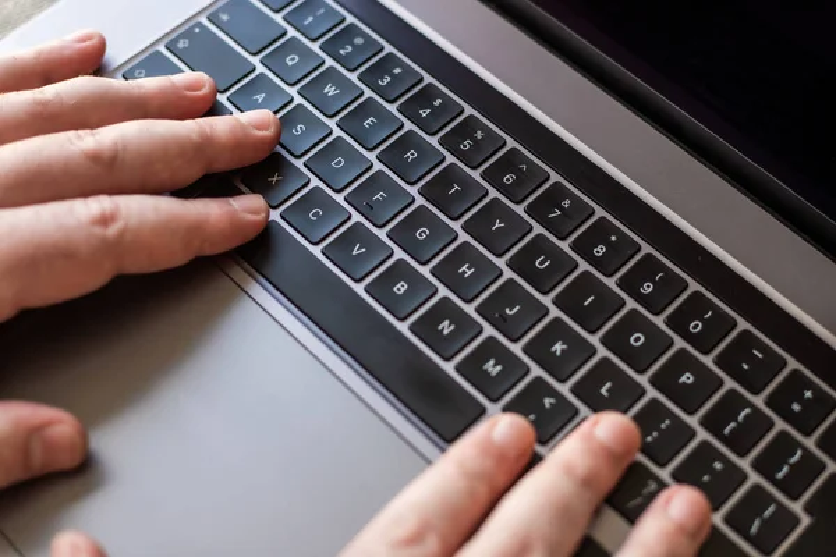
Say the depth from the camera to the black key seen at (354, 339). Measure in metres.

Around 0.424 m.

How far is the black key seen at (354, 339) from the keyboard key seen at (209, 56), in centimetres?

12.6 cm

